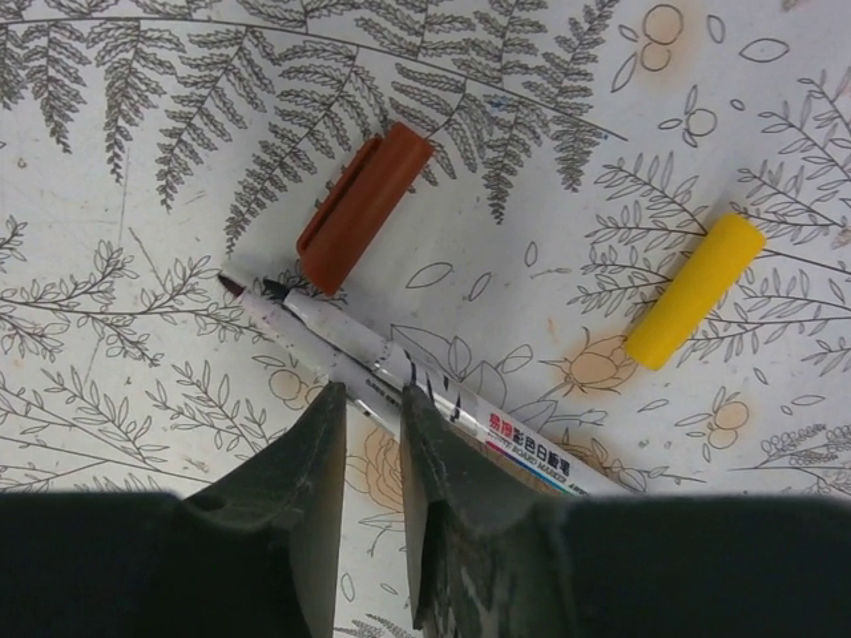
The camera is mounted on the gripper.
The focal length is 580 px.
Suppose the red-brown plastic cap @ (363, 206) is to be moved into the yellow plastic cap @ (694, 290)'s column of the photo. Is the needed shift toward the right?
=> Yes
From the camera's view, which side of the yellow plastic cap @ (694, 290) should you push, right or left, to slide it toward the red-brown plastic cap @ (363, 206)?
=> Right
